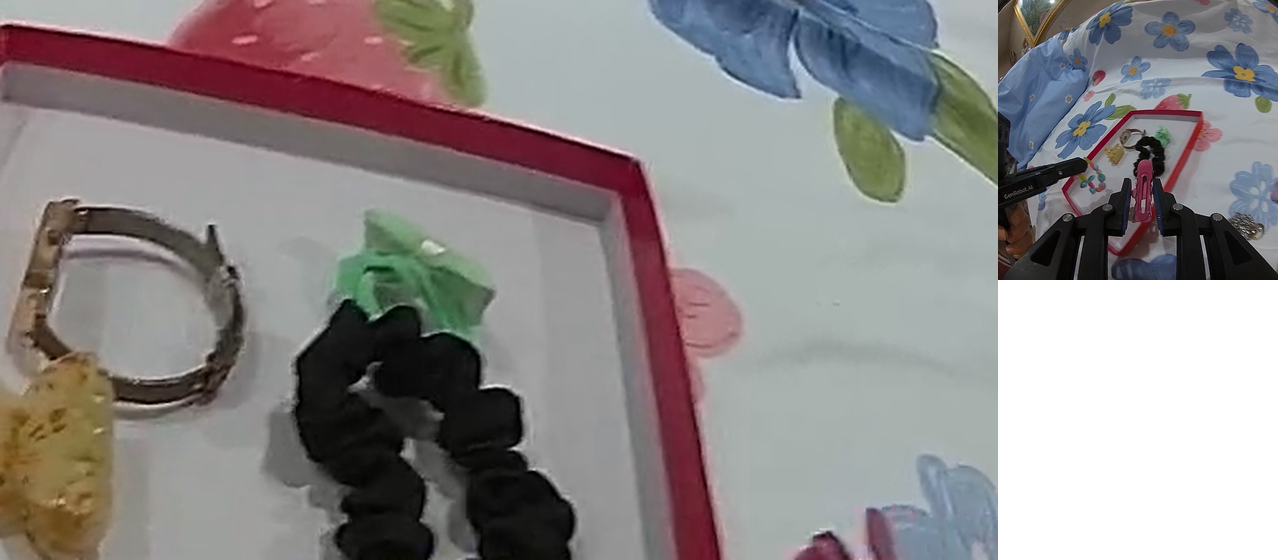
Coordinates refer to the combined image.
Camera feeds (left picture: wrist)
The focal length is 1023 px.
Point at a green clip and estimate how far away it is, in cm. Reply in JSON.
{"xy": [416, 279], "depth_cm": 27.6}
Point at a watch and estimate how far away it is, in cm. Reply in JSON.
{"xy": [145, 310], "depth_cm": 26.3}
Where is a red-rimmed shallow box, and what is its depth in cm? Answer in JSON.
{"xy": [677, 436], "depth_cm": 25.7}
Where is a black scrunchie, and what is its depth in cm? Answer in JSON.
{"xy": [416, 459], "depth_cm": 24.9}
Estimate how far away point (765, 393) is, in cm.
31.4
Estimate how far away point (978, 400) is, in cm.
35.1
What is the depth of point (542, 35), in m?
0.382
